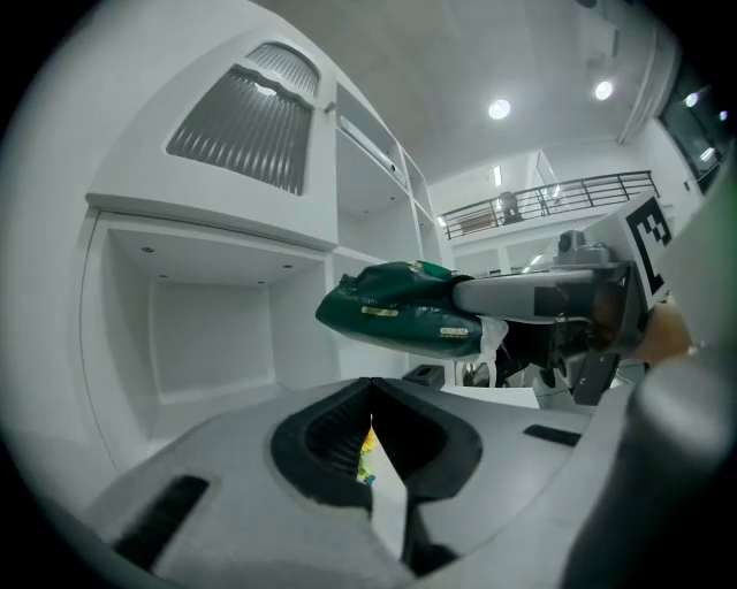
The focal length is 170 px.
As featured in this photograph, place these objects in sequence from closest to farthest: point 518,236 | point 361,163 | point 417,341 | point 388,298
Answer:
point 417,341, point 388,298, point 361,163, point 518,236

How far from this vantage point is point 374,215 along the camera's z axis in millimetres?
693

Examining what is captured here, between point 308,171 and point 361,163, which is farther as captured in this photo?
point 361,163

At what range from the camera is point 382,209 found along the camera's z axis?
66.7 centimetres

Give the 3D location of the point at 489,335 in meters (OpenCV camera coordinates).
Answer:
(0.087, 0.030, 0.108)

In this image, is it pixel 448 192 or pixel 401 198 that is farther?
pixel 448 192

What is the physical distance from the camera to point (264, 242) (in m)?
0.179

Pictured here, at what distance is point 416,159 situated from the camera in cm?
351.7

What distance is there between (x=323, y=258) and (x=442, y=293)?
0.586 feet

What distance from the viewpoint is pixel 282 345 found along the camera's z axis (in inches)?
13.09

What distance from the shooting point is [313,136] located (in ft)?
0.758

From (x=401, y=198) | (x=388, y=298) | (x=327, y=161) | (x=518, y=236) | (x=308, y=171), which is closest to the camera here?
(x=388, y=298)

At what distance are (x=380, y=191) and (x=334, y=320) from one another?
560mm

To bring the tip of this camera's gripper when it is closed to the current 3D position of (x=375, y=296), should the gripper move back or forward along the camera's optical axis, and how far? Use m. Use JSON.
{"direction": "forward", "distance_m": 0.042}

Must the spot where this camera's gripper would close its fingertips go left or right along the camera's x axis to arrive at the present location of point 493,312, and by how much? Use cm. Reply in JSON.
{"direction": "right", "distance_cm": 7.6}

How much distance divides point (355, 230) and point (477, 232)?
13.175ft

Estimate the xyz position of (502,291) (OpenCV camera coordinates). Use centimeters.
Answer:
(8.7, -0.2, 9.7)

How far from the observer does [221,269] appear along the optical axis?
21.6 cm

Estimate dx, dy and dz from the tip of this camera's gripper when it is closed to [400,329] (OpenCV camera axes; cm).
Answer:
(1.6, -2.6, 2.0)

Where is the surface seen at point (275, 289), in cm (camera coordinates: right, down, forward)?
(-20.4, -1.1, 35.5)

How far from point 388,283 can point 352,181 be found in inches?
19.48

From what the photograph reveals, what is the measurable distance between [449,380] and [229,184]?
3.335ft

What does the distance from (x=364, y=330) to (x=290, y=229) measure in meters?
0.148

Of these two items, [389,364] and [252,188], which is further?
[389,364]

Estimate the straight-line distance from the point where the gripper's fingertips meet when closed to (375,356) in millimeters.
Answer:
617

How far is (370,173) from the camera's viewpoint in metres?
0.467

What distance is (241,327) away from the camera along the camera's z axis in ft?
1.069
